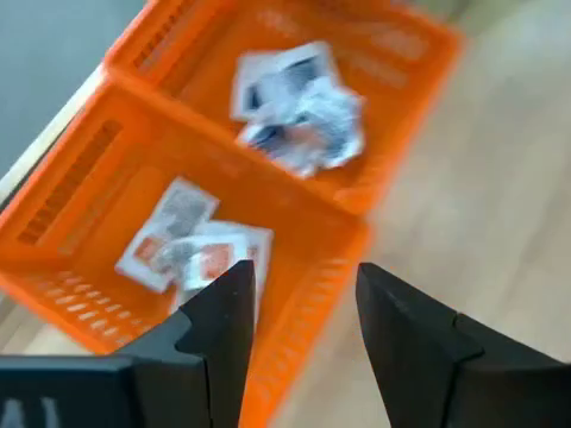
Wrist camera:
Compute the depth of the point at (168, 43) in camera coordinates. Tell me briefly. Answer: Roughly 218mm.
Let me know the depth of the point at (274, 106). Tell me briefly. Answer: That's 237mm.
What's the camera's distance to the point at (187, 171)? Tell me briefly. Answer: Approximately 233mm.
